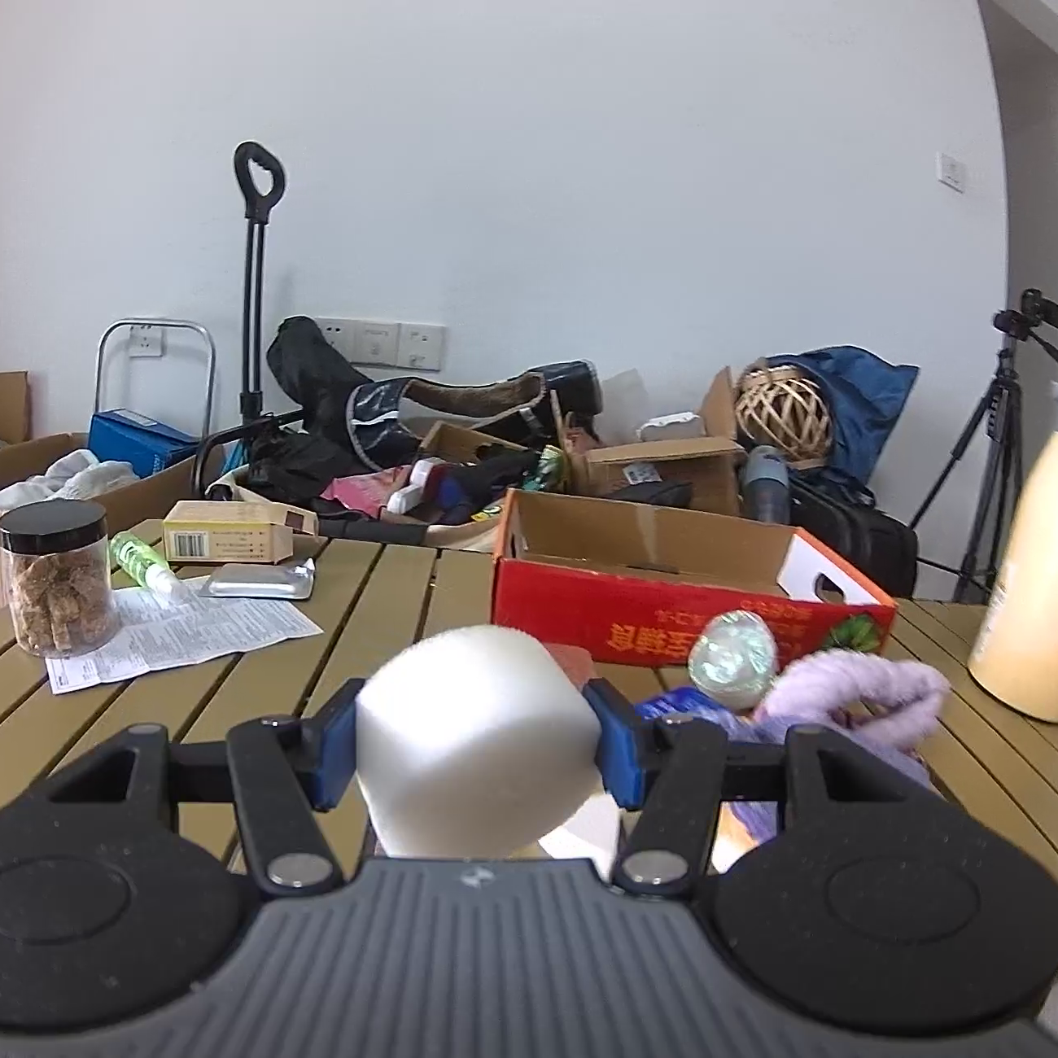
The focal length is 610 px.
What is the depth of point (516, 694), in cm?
12.0
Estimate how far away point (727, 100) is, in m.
0.959
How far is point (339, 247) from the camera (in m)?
1.079
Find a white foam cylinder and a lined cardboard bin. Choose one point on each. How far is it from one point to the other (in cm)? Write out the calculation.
White foam cylinder: at (478, 740), depth ~ 11.5 cm
Lined cardboard bin: at (627, 582), depth ~ 42.0 cm
Gap across the image ~ 10.5 cm
Depth gap = 42.0 - 11.5 = 30.5 cm
Distance = sqrt(gap across the image**2 + depth gap**2) = sqrt(10.5**2 + 30.5**2) = 32.3 cm
